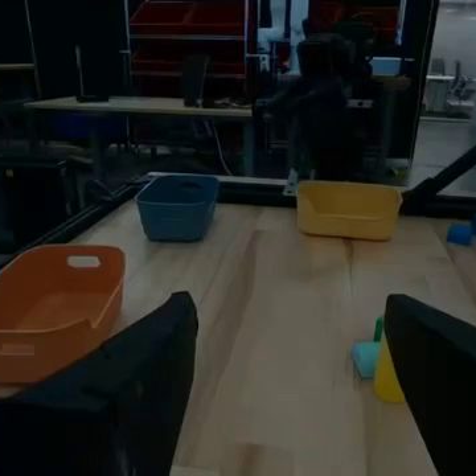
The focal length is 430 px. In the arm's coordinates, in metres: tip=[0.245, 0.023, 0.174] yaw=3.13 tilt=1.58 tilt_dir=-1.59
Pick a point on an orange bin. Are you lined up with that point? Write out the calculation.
Orange bin: at (40, 315)
Spot straight below the gripper: below the image
Error right in the image ~ -0.220 m
Error up in the image ~ 0.271 m
Image right, in the arm's axes = (cos(yaw), sin(yaw)) = (cos(3.13), sin(3.13)) = (-1.000, 0.012)
Image up, in the arm's axes = (-sin(yaw), cos(yaw)) = (-0.012, -1.000)
Move = error right * image right + error up * image up = -0.220 * (-1.000, 0.012) + 0.271 * (-0.012, -1.000) = (0.217, -0.274) m
Goal = tip + move = (0.245, 0.023) + (0.217, -0.274) = (0.462, -0.251) m
Length of the move = sqrt(0.217**2 + (-0.274)**2) = 0.350 m
Lined up (within 0.02 m)? 0.350 >= 0.02, so no
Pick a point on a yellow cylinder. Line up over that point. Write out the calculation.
Yellow cylinder: at (386, 388)
Spot straight below the gripper: below the image
Error right in the image ~ 0.091 m
Error up in the image ~ 0.173 m
Image right, in the arm's axes = (cos(yaw), sin(yaw)) = (cos(3.13), sin(3.13)) = (-1.000, 0.012)
Image up, in the arm's axes = (-sin(yaw), cos(yaw)) = (-0.012, -1.000)
Move = error right * image right + error up * image up = 0.091 * (-1.000, 0.012) + 0.173 * (-0.012, -1.000) = (-0.093, -0.172) m
Goal = tip + move = (0.245, 0.023) + (-0.093, -0.172) = (0.152, -0.149) m
Length of the move = sqrt((-0.093)**2 + (-0.172)**2) = 0.196 m
Lined up already (within 0.02 m)? 0.196 >= 0.02, so no
